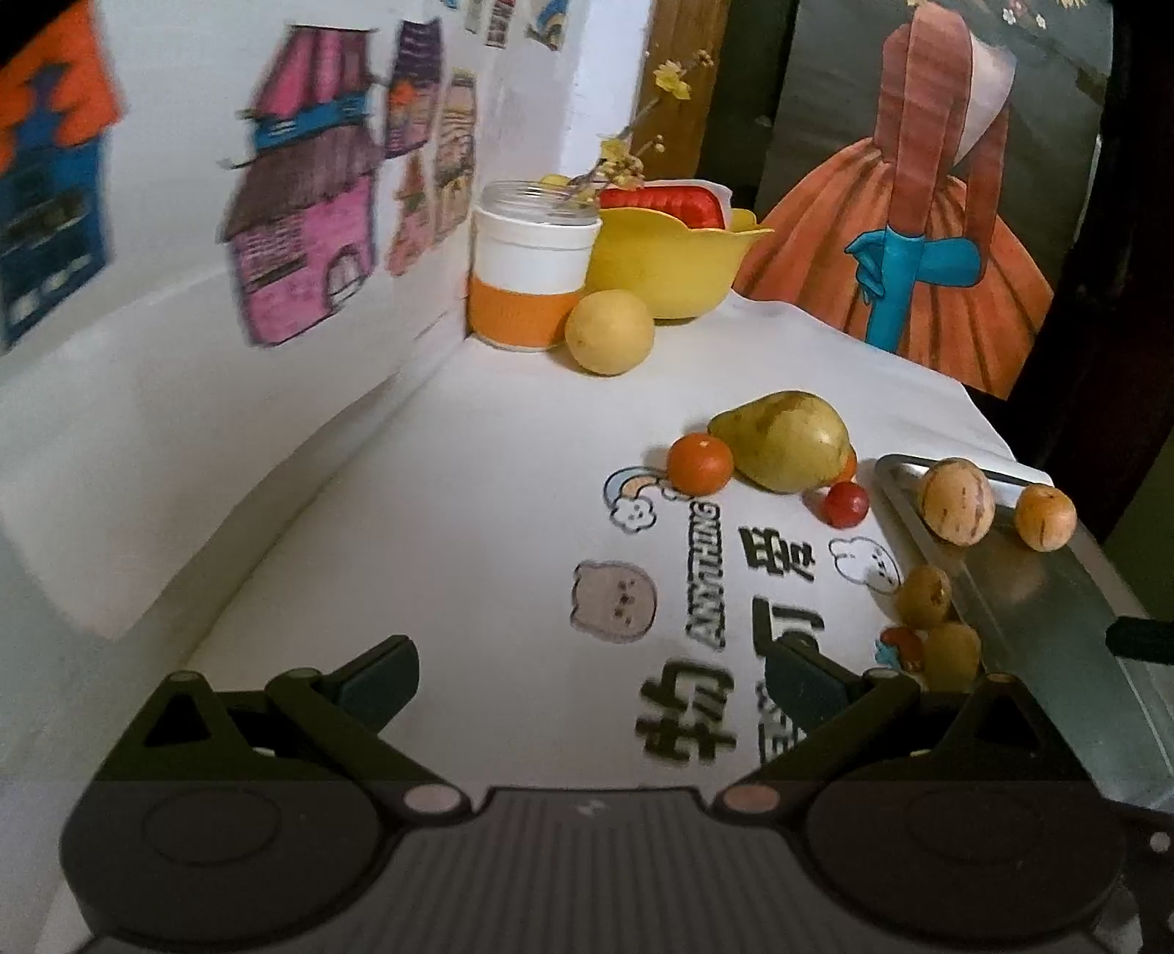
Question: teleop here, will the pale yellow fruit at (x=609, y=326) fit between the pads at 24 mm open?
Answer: no

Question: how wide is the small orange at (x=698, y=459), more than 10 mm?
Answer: yes

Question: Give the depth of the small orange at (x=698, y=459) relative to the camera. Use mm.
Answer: 251 mm

